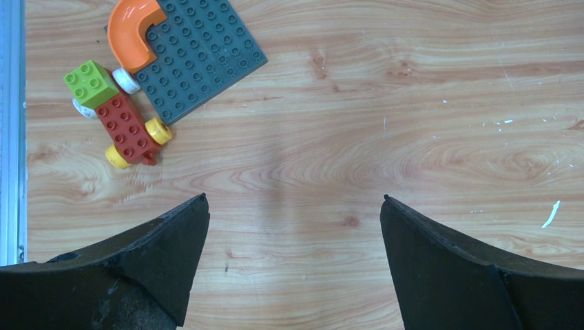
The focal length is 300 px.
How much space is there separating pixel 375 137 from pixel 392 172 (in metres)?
0.041

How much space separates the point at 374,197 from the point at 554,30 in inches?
10.53

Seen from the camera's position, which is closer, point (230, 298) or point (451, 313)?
point (451, 313)

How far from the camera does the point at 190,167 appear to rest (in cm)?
31.6

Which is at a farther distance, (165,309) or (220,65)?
(220,65)

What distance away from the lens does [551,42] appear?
318mm

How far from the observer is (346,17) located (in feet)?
1.060

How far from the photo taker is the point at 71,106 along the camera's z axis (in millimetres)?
321

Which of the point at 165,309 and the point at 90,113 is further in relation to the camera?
the point at 90,113

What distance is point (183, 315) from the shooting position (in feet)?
0.387

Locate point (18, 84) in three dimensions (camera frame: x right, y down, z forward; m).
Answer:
(-0.310, -0.093, 0.327)

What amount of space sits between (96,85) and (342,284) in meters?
0.305

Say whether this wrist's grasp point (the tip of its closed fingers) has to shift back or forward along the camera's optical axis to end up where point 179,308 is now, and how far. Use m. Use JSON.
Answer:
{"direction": "back", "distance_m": 0.037}

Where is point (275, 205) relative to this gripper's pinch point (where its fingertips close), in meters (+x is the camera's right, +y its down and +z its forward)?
(-0.022, 0.022, 0.163)

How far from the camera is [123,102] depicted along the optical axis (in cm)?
29.2

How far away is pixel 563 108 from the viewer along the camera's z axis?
0.314 metres

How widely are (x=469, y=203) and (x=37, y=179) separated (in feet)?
1.513

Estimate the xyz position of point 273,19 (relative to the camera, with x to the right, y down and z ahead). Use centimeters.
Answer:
(-2.7, -16.2, 32.4)

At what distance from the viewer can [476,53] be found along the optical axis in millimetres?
319

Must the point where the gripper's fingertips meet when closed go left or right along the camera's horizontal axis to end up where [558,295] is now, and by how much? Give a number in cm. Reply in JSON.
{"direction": "right", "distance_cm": 4.6}

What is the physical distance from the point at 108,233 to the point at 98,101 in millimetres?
137

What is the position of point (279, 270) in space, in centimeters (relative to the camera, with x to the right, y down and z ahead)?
(-1.9, 10.7, 30.9)

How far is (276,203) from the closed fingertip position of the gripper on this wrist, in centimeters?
16.6

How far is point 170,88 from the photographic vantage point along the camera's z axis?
1.021 feet
